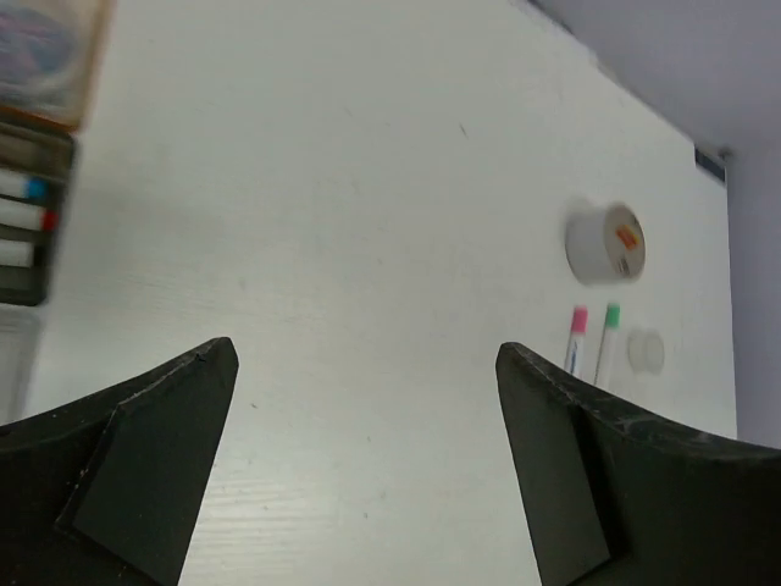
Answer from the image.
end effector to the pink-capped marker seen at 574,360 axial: 18.7 centimeters
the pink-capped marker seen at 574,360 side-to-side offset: right by 20.7 centimeters
